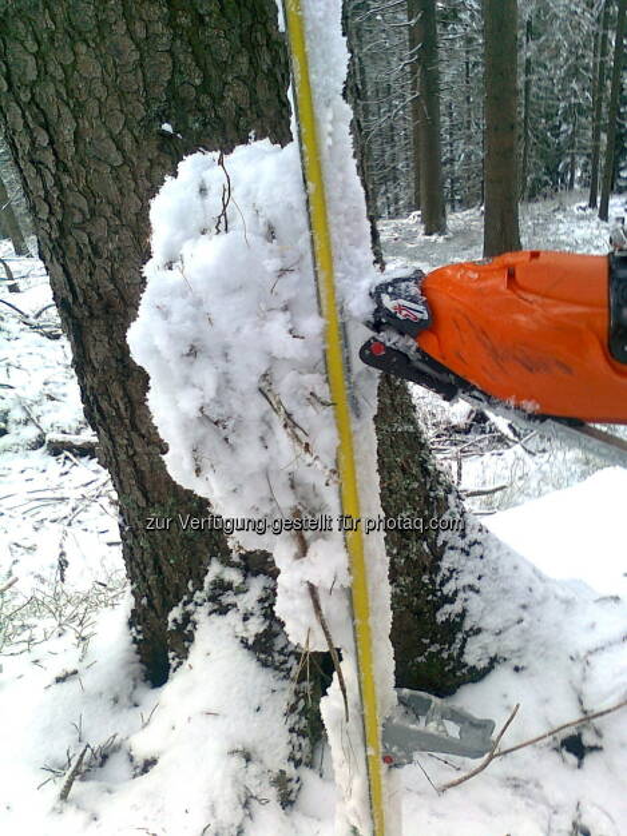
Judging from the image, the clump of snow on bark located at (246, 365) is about 0.363 metres long.
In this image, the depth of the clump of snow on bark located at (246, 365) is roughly 0.567 metres.
